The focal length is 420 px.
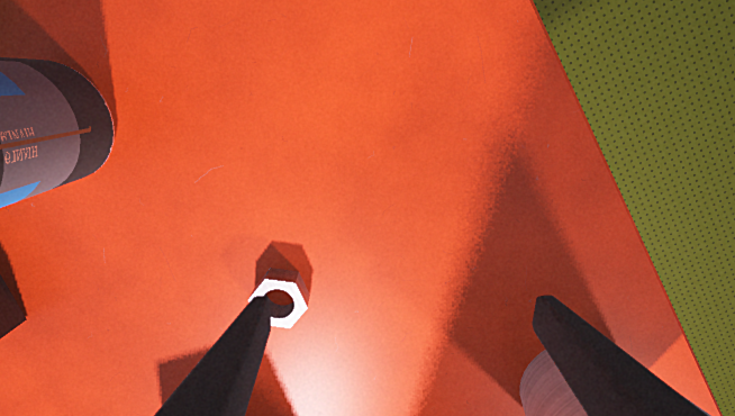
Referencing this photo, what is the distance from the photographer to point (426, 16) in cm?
18.5

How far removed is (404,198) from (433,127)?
3.6 centimetres

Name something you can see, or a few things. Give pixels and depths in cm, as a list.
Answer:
- nut (290, 285): 20.5 cm

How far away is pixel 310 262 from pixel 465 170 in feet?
0.297

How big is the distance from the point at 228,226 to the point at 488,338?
0.152 m

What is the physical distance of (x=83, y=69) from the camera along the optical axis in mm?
187

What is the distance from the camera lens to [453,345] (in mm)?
233

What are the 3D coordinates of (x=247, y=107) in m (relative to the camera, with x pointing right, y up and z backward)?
(-0.054, 0.046, -0.193)

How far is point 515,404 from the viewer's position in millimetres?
246

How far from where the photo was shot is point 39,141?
0.476 ft

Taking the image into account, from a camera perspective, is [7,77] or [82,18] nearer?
[7,77]

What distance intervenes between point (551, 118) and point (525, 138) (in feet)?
0.047

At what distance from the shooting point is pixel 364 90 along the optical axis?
0.193 m

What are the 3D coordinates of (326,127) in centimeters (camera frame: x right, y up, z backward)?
(-1.9, 3.7, -19.7)

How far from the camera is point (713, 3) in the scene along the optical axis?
101.5 centimetres

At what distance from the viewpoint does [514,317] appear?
0.751ft
